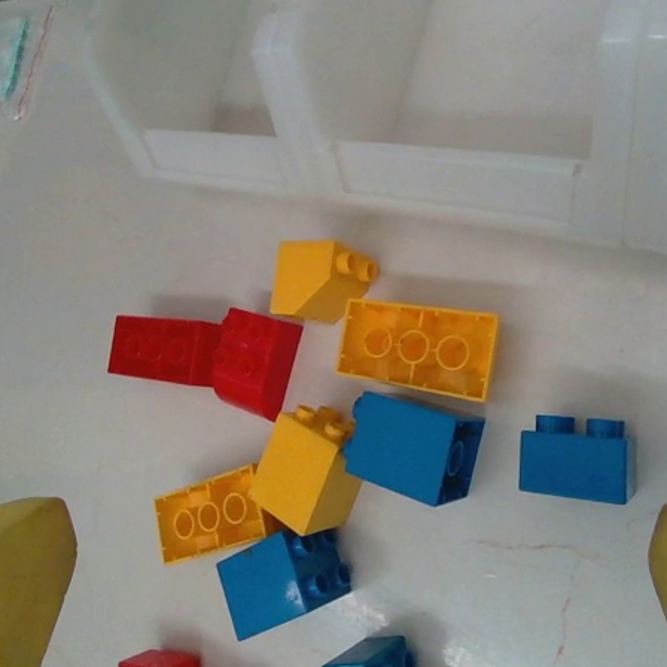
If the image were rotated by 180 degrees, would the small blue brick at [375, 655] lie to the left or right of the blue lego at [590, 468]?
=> right
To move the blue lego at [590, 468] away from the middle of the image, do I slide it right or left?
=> right
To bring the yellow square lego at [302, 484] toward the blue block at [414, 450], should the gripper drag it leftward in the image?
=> no
